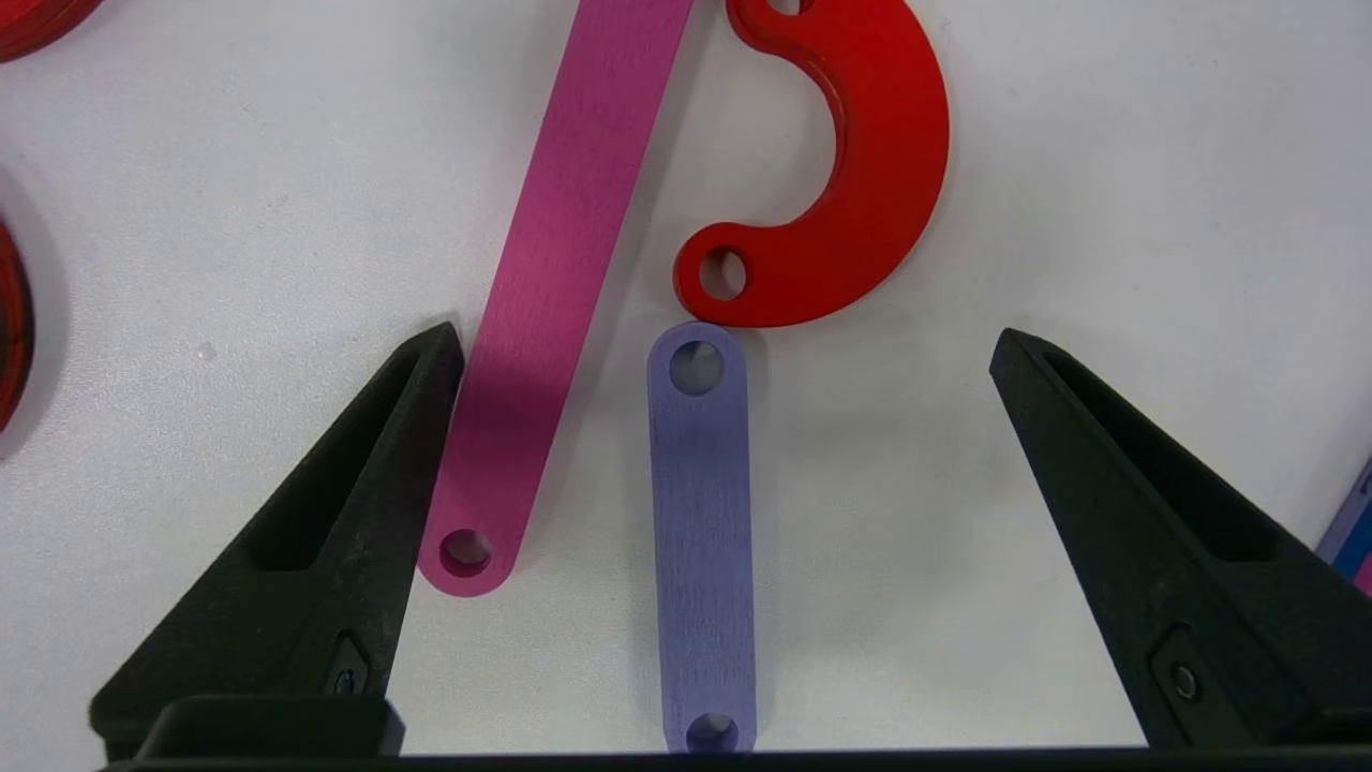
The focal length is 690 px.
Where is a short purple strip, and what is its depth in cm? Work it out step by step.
Pixel: (702, 535)
Opposite edges: (655, 539), (751, 536)
Apparent size = sqrt((751 - 655)**2 + (539 - 536)**2) = 96 px
Real size ~ 1.8 cm
Depth = focal length * real size / apparent size = 690 * 1.8 / 96 = 12.9 cm
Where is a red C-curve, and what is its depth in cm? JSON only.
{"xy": [858, 183], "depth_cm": 12.5}
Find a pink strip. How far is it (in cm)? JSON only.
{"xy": [558, 268], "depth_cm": 12.0}
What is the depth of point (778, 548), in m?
0.137
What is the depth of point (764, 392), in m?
0.134
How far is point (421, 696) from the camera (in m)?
0.132
